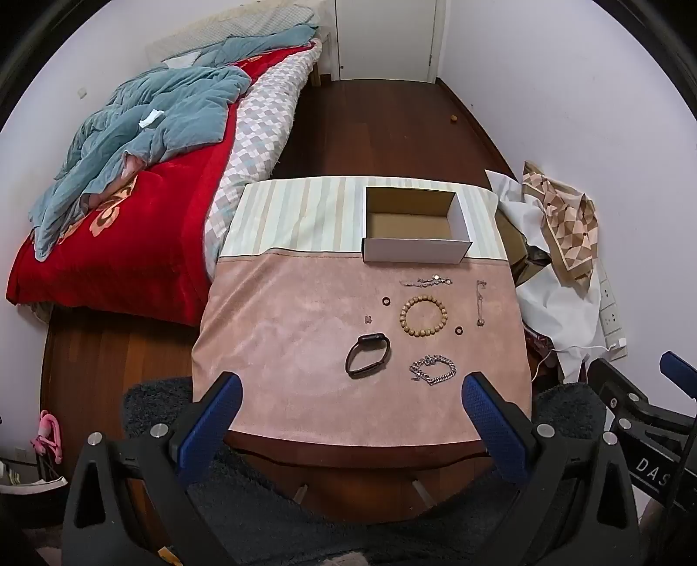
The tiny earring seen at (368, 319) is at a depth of forty-two centimetres.
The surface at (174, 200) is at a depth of forty-eight centimetres.
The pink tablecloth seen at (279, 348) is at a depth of forty centimetres.
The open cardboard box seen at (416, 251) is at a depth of forty-three centimetres.
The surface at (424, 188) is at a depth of fifty-four centimetres.
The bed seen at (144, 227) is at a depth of forty-six centimetres.
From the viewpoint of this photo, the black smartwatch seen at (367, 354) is forty centimetres away.
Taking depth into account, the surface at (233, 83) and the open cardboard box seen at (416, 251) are eighty-eight centimetres apart.
